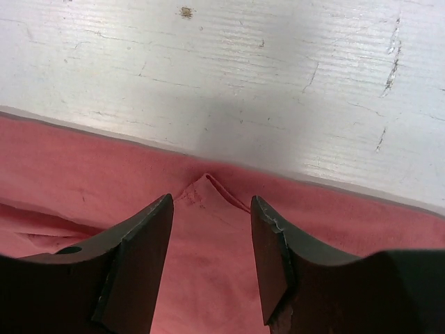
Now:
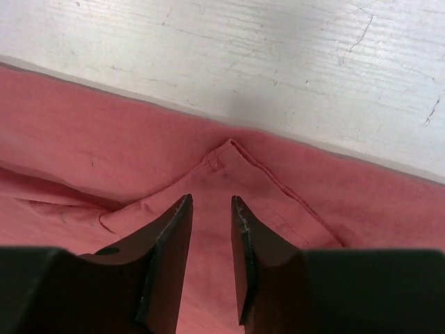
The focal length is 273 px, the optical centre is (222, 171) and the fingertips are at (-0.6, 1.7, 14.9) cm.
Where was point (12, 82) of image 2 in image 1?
[10, 130]
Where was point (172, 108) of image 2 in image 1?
[153, 146]
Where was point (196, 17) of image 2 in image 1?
[167, 68]
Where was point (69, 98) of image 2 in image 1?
[61, 141]
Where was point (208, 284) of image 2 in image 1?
[195, 304]
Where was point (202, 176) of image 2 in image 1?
[182, 207]
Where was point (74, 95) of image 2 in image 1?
[65, 139]
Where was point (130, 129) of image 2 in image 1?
[115, 166]
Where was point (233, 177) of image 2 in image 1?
[209, 208]
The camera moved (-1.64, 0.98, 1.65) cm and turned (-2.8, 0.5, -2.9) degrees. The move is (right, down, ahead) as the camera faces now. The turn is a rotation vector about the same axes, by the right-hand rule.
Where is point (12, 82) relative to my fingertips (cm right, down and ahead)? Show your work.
In image 1: (10, 130)
Lens distortion: small
Corrected for the turn = (10, 130) rotated by (2.8, -0.5, 2.9) degrees = (7, 105)
Shift in y = 105 − 82 = 23 px
Pixels from centre = 105 − 171 = -66 px
Depth = (focal length × move down − pixels from centre × move ahead) / shift = (273 × 0.98 − (-66) × 1.65) / 23 = (267.54 − (-108.9)) / 23 = 376.44 / 23 = 16.4 cm
Right of the camera ≈ -12.8 cm
Down from the camera ≈ -5.4 cm
Offset = (right, down, depth) − fingertips = (-12.8, -5.4, 16.4) − (-0.6, 1.7, 14.9) = (-12.2, -7.1, 1.5) cm
Between the fingers? no
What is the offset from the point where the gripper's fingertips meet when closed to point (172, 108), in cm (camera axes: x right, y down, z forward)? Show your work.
In image 1: (153, 146)
Lens distortion: small
Corrected for the turn = (153, 146) rotated by (2.8, -0.5, 2.9) degrees = (152, 129)
Shift in y = 129 − 108 = 21 px
Pixels from centre = 129 − 171 = -42 px
Depth = (focal length × move down − pixels from centre × move ahead) / shift = (273 × 0.98 − (-42) × 1.65) / 21 = (267.54 − (-69.3)) / 21 = 336.84 / 21 = 16.0 cm
Right of the camera = (x − centre x) × depth / focal length = (172 − 222) × 16.0 / 273 = -2.9 cm
Down from the camera = (y − centre y) × depth / focal length = (108 − 171) × 16.0 / 273 = -3.7 cm
Offset = (right, down, depth) − fingertips = (-2.9, -3.7, 16.0) − (-0.6, 1.7, 14.9) = (-2.3, -5.4, 1.1) cm
Between the fingers? no
